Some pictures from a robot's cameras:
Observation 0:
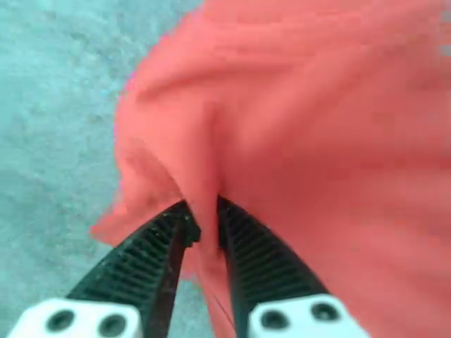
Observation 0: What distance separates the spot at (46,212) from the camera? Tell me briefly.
Approximately 14.2 cm.
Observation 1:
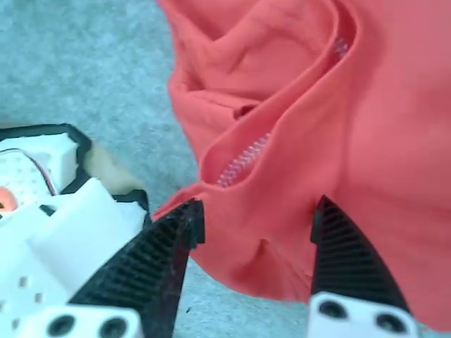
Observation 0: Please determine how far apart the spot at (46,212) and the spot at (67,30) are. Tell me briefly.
Roughly 8.0 cm.
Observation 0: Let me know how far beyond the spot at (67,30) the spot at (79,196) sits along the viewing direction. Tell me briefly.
3.4 cm farther.
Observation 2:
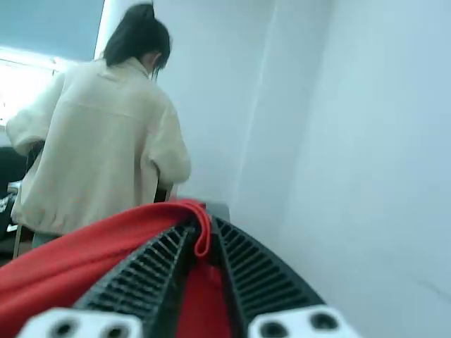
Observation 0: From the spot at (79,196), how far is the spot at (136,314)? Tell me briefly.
Best guess: 7.8 cm.
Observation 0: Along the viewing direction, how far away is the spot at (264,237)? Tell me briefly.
About 10.5 cm from the camera.
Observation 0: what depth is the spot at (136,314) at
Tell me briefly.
I'd estimate 7.3 cm.
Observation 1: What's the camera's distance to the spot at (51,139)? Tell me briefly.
I'd say 17.3 cm.
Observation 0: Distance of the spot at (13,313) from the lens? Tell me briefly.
Roughly 18.3 cm.
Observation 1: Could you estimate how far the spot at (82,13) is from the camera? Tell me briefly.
The depth is 13.9 cm.
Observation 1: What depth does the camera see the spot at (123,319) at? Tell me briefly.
Around 7.3 cm.
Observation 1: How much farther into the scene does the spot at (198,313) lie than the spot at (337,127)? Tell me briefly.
The spot at (198,313) is farther by 10.5 cm.
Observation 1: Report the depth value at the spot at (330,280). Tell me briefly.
8.8 cm from the camera.
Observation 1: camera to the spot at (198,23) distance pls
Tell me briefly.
Depth: 12.8 cm.
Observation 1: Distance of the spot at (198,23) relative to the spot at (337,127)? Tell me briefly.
Best guess: 7.0 cm.
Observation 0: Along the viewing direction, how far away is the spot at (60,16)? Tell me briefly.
The camera is 10.0 cm from the spot at (60,16).
